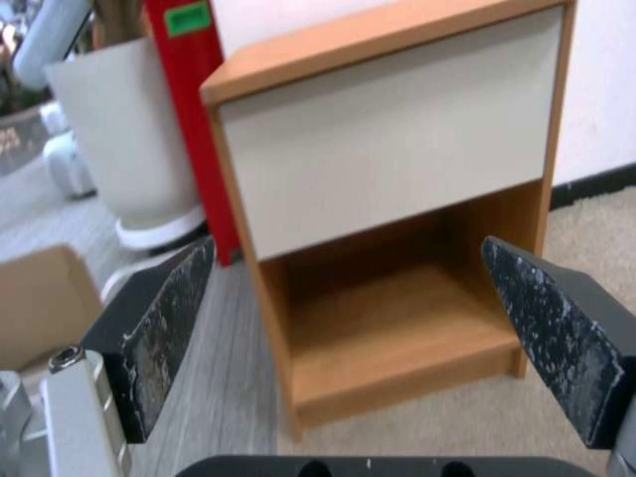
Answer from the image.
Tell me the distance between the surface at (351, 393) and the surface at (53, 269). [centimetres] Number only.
69.4
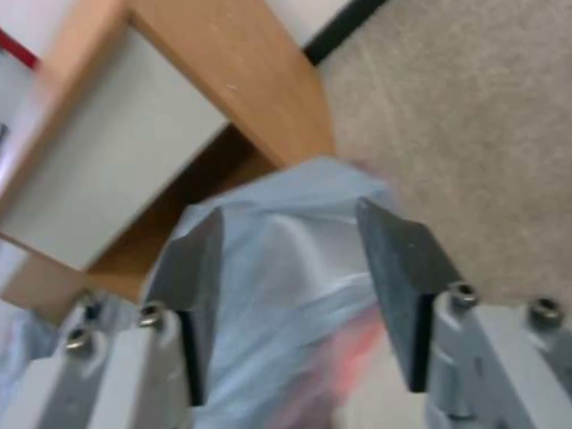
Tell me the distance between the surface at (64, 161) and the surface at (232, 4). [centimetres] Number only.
30.0
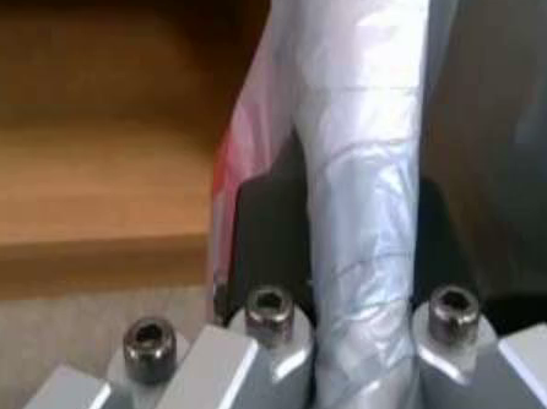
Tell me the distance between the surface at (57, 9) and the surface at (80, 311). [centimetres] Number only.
20.4
